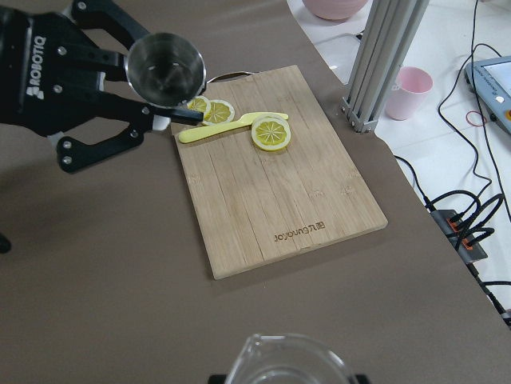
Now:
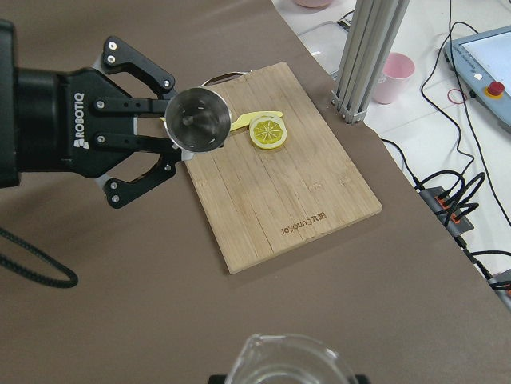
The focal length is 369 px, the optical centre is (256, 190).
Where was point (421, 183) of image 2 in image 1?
[431, 203]
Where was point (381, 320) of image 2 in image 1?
[377, 346]
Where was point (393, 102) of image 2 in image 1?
[407, 119]
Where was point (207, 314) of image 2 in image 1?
[184, 320]
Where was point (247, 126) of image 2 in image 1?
[250, 126]
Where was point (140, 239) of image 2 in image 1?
[122, 233]
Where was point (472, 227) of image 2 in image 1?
[485, 256]
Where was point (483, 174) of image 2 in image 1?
[501, 196]
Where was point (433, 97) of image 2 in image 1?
[450, 117]
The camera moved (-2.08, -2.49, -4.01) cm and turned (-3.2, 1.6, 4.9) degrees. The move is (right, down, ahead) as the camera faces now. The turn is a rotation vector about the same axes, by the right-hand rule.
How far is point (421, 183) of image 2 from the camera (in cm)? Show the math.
Same point in image 1: (431, 203)
Lens distortion: small
With the camera's turn undone = (431, 203) rotated by (3.2, -1.6, -4.9) degrees = (418, 168)
Shift in y = 168 - 183 = -15 px
Pixels from centre = 168 - 190 = -22 px
Depth = (focal length · move down - pixels from centre · move ahead) / shift = (369 · (-2.49) - (-22) · (-4.01)) / (-15) = (-918.81 - 88.22) / (-15) = -1007.03 / (-15) = 67.1 cm
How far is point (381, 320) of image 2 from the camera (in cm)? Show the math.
Same point in image 1: (377, 346)
Lens distortion: small
With the camera's turn undone = (377, 346) rotated by (3.2, -1.6, -4.9) degrees = (375, 311)
Shift in y = 311 - 320 = -9 px, too small to triangulate
Estimated depth ≈ 47.5 cm
